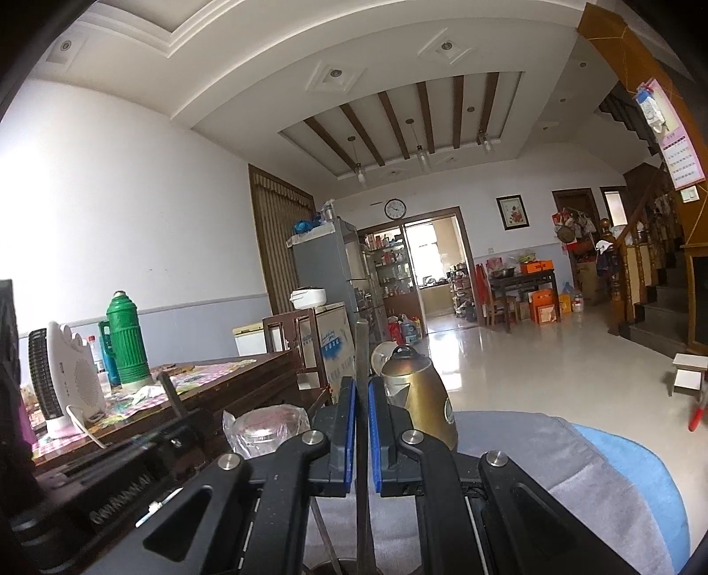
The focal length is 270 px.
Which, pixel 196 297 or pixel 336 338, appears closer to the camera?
pixel 196 297

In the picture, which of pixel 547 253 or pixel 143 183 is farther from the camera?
pixel 547 253

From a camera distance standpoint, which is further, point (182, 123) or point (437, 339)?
point (437, 339)

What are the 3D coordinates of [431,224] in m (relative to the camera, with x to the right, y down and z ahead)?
(1.255, -1.524, 4.386)

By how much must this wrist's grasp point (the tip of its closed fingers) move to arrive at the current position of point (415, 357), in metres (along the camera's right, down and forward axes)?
(0.099, 0.042, 0.340)

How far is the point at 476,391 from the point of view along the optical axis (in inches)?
76.16

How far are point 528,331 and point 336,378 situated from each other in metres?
2.594

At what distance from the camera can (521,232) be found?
372.9 centimetres

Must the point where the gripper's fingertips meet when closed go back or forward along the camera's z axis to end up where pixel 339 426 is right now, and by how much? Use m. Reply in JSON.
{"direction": "back", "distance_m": 0.044}

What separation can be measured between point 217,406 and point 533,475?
0.701 m

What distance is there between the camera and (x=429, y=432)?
42.6 cm

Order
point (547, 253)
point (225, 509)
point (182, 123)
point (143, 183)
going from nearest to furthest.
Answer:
point (225, 509) < point (143, 183) < point (182, 123) < point (547, 253)

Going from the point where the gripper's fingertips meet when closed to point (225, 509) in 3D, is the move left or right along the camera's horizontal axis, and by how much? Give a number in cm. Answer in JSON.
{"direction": "left", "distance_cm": 3.4}

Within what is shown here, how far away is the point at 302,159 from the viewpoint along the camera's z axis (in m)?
2.841

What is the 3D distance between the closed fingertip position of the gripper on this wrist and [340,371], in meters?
2.146

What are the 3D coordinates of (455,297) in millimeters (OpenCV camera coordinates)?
(1703, -277, 4549)

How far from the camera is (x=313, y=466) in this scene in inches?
2.81

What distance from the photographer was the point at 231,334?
195.9 cm

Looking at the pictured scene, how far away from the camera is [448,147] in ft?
10.698

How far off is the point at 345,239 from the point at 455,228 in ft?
7.530

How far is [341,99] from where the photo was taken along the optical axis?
1880 mm

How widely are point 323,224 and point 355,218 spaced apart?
71.26 inches

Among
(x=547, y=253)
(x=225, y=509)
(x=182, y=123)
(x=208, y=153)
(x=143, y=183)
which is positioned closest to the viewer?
(x=225, y=509)

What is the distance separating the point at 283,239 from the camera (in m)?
2.921

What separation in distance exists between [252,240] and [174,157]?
1127 millimetres

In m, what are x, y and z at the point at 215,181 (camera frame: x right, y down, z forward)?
(-1.249, -1.147, 1.939)

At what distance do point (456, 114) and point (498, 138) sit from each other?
112.5 centimetres
